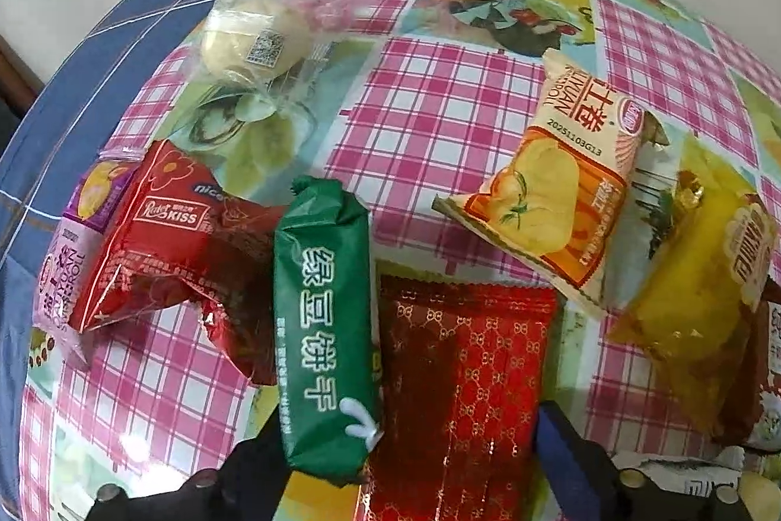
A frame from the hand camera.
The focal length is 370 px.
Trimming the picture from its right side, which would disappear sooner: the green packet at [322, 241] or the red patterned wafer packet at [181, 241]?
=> The green packet.
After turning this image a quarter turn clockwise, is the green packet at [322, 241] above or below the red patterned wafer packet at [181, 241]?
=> Below.
